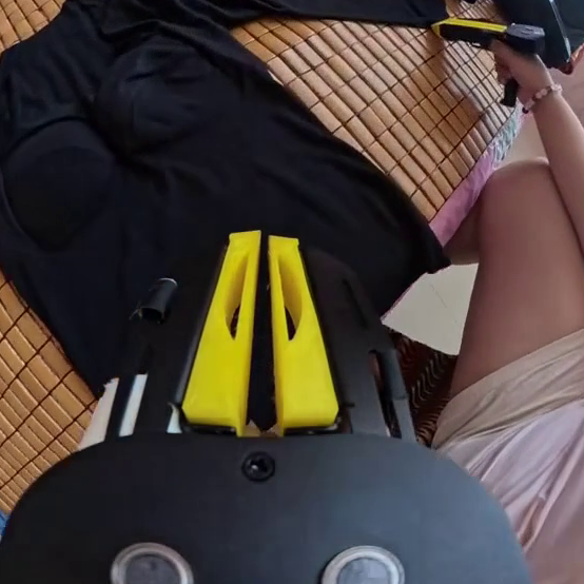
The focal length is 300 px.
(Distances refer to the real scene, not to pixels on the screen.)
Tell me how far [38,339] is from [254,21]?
447mm

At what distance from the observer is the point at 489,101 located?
0.356 meters

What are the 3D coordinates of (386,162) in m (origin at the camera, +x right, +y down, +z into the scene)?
(0.114, -0.147, 0.316)

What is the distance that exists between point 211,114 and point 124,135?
8.9 centimetres

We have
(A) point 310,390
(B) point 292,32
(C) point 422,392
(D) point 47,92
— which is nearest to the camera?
(A) point 310,390

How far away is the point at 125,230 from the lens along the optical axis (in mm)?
247

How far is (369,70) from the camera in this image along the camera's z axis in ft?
0.989

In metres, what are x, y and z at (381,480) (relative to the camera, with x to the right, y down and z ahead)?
(0.018, 0.037, 0.052)

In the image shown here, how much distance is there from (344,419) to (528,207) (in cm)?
45.8

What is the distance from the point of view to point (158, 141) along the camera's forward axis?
23.9 centimetres

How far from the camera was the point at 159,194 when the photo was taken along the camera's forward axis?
0.251m

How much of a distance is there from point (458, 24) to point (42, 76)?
0.564 metres

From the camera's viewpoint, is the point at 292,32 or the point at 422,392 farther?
the point at 422,392

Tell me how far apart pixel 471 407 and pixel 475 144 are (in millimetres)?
353

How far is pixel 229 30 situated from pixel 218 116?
133 millimetres

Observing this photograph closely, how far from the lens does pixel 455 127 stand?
1.112 ft

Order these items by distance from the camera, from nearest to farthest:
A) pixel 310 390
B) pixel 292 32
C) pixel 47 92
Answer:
pixel 310 390 < pixel 47 92 < pixel 292 32

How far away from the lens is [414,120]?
323 millimetres

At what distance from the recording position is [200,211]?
10.44 inches

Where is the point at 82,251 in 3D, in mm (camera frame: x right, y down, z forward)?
(-199, -31, 238)

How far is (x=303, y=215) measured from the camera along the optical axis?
293 mm

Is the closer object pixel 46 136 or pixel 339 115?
pixel 46 136
